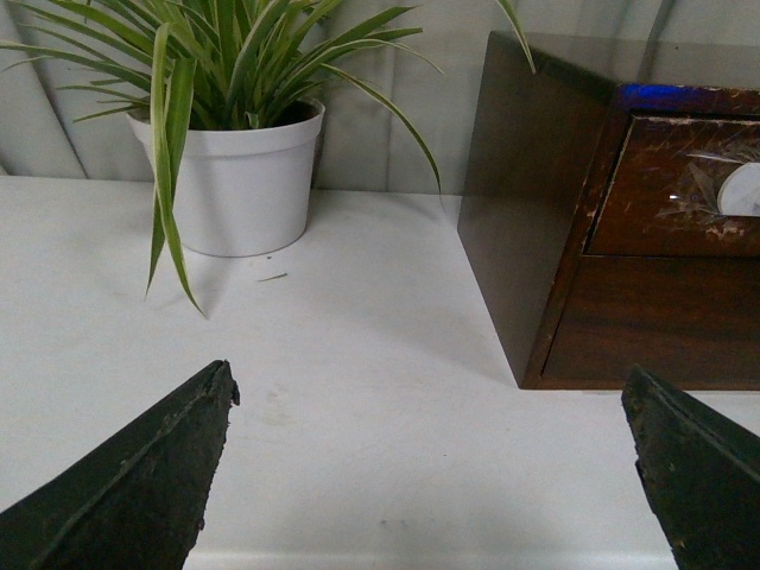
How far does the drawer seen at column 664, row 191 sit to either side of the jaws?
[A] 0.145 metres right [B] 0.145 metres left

A

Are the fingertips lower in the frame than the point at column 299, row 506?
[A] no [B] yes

A

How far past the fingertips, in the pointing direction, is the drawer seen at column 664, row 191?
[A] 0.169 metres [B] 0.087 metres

A

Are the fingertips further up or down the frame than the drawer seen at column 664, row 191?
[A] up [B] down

B

